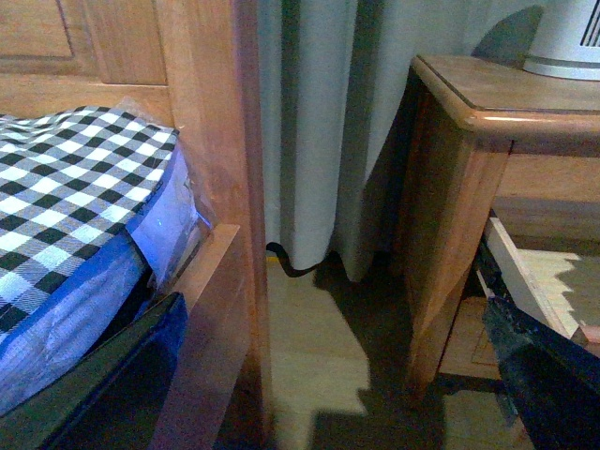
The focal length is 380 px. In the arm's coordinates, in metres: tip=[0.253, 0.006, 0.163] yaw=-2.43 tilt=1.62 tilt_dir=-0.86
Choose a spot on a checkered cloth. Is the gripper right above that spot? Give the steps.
Checkered cloth: at (65, 197)
Where the gripper would land: below the image
Offset right in the image ≈ -0.139 m
Offset up in the image ≈ 0.111 m
Image right, in the arm's axes = (cos(yaw), sin(yaw)) = (cos(-2.43), sin(-2.43)) = (-0.757, -0.653)
Image up, in the arm's axes = (-sin(yaw), cos(yaw)) = (0.653, -0.757)
Move = offset right × image right + offset up × image up = -0.139 × (-0.757, -0.653) + 0.111 × (0.653, -0.757) = (0.178, 0.007) m
Target = tip + move = (0.253, 0.006) + (0.178, 0.007) = (0.431, 0.013) m
Length of the move = √(0.178² + 0.007²) = 0.178 m
Lined up (within 0.02 m)? 0.178 ≥ 0.02, so no
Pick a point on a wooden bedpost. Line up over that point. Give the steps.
Wooden bedpost: at (207, 121)
Where the gripper would land: below the image
Offset right in the image ≈ -0.081 m
Offset up in the image ≈ 0.219 m
Image right, in the arm's axes = (cos(yaw), sin(yaw)) = (cos(-2.43), sin(-2.43)) = (-0.757, -0.653)
Image up, in the arm's axes = (-sin(yaw), cos(yaw)) = (0.653, -0.757)
Move = offset right × image right + offset up × image up = -0.081 × (-0.757, -0.653) + 0.219 × (0.653, -0.757) = (0.204, -0.113) m
Target = tip + move = (0.253, 0.006) + (0.204, -0.113) = (0.457, -0.107) m
Length of the move = √(0.204² + (-0.113)²) = 0.233 m
Lined up before the move (within 0.02 m)? 0.233 ≥ 0.02, so no
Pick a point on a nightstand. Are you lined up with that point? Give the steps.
Nightstand: at (468, 104)
Where the gripper would land: below the image
Offset right in the image ≈ 0.156 m
Offset up in the image ≈ 0.300 m
Image right, in the arm's axes = (cos(yaw), sin(yaw)) = (cos(-2.43), sin(-2.43)) = (-0.757, -0.653)
Image up, in the arm's axes = (-sin(yaw), cos(yaw)) = (0.653, -0.757)
Move = offset right × image right + offset up × image up = 0.156 × (-0.757, -0.653) + 0.300 × (0.653, -0.757) = (0.078, -0.329) m
Target = tip + move = (0.253, 0.006) + (0.078, -0.329) = (0.331, -0.323) m
Length of the move = √(0.078² + (-0.329)²) = 0.338 m
Lined up (within 0.02 m)? 0.338 ≥ 0.02, so no
